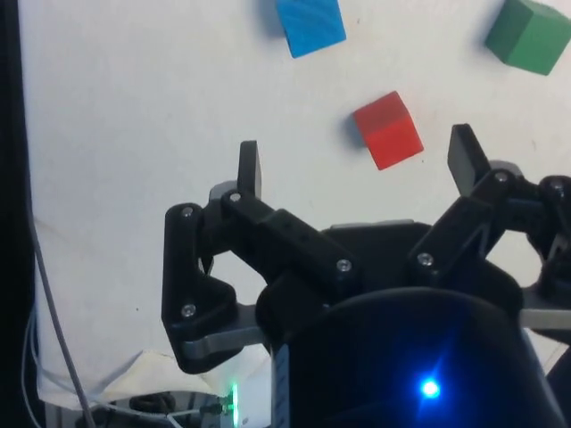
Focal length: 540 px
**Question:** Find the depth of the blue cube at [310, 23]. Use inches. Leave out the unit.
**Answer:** 17.8

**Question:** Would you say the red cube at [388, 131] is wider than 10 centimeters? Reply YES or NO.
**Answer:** NO

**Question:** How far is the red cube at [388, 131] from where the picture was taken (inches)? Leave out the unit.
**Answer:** 20.8

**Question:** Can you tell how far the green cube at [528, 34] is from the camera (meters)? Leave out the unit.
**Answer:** 0.483

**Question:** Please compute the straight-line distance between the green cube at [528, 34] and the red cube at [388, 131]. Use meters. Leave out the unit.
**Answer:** 0.145

